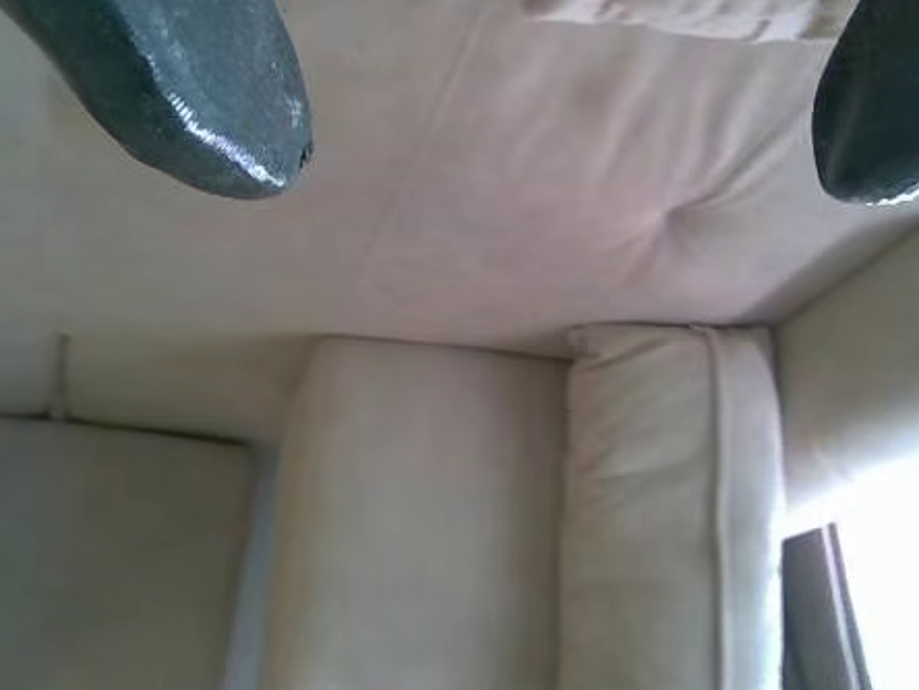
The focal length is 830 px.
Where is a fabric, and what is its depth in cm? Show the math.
Pixel: (673, 467)
Edges: (561, 533), (779, 533)
Apparent span = 779 - 561 = 218 px
Real span ≈ 26.0 cm
Distance = focal length * real span / apparent span = 830 * 26.0 / 218 = 99.0 cm
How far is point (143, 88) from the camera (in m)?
0.07
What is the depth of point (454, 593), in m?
0.94
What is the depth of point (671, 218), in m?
0.83
